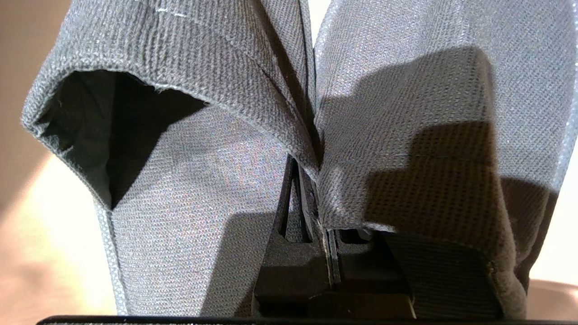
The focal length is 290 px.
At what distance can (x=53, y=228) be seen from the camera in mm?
487

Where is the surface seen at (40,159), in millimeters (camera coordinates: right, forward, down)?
(-408, 472, -7)

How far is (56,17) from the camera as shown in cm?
42.2

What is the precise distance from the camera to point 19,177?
1.615 ft

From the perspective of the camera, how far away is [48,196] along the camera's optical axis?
48.0 cm

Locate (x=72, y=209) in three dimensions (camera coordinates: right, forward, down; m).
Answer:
(-0.354, 0.470, 0.075)

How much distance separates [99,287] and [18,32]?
0.419 meters

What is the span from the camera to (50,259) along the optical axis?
499mm

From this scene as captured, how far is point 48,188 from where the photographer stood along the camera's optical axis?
1.565 ft

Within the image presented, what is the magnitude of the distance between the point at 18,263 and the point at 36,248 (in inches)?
2.37

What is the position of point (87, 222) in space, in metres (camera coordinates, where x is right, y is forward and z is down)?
(-0.326, 0.465, 0.095)

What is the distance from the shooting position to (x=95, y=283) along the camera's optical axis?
0.479m

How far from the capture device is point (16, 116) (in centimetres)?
47.2

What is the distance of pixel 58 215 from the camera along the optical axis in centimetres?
48.0
